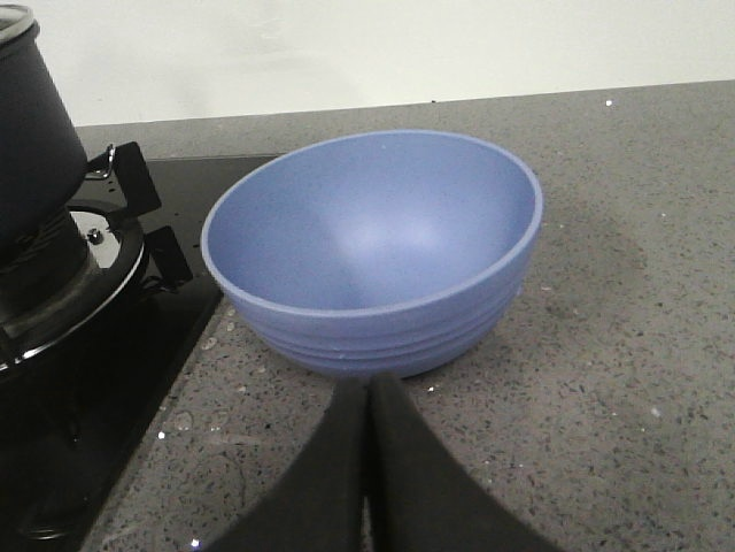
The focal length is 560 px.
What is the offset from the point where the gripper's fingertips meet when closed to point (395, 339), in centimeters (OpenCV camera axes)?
(0.8, -0.6, 7.8)

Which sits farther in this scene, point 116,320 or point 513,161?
point 116,320

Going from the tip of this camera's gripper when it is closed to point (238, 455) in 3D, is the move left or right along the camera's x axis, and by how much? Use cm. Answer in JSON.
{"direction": "left", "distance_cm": 5.8}

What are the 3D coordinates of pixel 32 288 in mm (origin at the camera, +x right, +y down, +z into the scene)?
(-191, 13, 319)

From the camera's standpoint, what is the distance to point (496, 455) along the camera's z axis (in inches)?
8.82

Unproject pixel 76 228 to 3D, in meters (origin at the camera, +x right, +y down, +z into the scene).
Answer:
(-0.185, -0.022, 0.355)

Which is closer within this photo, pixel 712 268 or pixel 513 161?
pixel 513 161

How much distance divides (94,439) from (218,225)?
111mm

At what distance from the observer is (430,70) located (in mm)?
513

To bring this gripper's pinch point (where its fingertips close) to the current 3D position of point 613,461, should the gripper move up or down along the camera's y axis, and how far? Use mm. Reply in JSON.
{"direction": "down", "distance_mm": 43}

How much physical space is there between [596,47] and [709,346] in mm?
319

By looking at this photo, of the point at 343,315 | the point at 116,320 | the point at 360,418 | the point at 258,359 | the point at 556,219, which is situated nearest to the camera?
the point at 360,418

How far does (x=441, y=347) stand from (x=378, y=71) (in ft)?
1.235

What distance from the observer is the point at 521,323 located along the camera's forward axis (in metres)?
0.280

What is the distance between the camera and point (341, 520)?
66 millimetres

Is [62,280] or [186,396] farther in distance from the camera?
[62,280]

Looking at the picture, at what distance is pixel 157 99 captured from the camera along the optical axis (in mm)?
570

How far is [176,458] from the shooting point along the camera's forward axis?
0.244 metres

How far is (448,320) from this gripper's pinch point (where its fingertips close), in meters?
0.086

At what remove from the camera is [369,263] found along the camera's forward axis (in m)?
0.315

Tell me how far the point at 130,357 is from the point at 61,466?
6.3 centimetres

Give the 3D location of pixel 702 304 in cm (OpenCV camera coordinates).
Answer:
(16.0, 1.9, 27.4)

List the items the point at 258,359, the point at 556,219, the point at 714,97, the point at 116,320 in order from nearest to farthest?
the point at 258,359 → the point at 116,320 → the point at 556,219 → the point at 714,97

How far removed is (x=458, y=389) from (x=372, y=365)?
0.064 m

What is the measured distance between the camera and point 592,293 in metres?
0.290

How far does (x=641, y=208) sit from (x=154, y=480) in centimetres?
30.3

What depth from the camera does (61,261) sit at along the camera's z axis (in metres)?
0.334
